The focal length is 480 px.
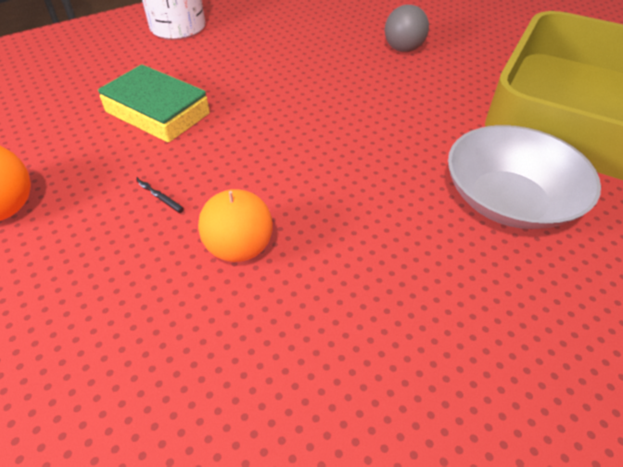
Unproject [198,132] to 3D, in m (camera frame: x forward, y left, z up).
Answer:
(0.521, 0.123, 0.110)

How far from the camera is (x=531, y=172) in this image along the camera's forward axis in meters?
0.470

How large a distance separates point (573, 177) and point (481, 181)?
0.262 ft

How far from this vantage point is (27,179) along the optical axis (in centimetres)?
42.4

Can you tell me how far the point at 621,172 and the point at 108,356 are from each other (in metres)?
0.489

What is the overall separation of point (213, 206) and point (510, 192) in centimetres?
27.8

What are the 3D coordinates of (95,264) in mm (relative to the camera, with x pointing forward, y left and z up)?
(401, 181, -26)

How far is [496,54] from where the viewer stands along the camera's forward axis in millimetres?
635

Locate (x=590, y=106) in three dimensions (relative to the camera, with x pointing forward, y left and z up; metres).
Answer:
(0.553, -0.319, 0.146)

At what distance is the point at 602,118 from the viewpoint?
44.8 centimetres

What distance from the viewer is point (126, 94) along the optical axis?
1.692 feet

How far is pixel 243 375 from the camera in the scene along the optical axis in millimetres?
337

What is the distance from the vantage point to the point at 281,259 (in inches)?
15.97

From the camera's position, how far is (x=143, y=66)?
0.554 m

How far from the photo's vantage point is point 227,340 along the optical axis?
355 millimetres

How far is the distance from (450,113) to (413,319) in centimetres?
28.1
